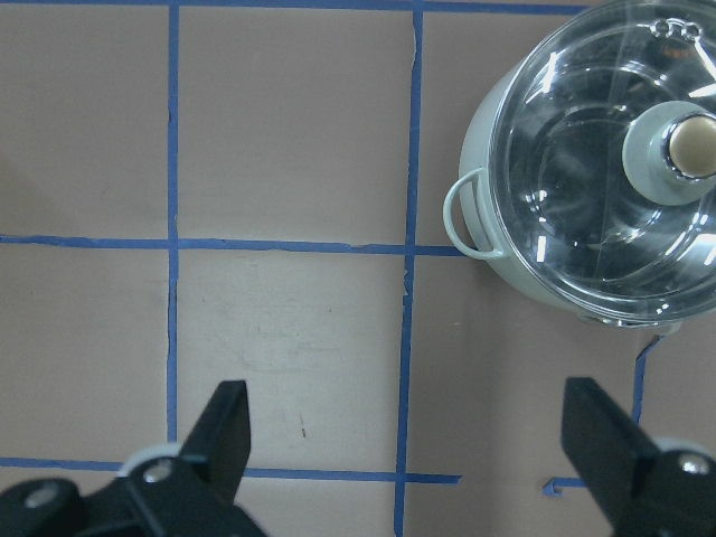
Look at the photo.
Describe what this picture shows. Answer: A pale pot with a clear glass lid sits on a brownish surface marked into a grid with blue tape, with two dark gripper fingers reaching in from the bottom.
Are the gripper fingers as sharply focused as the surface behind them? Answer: No, they're blurrier.
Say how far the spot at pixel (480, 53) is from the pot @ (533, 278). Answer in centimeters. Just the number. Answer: 24.8
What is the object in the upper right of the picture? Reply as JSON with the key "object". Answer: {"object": "pot with a glass lid"}
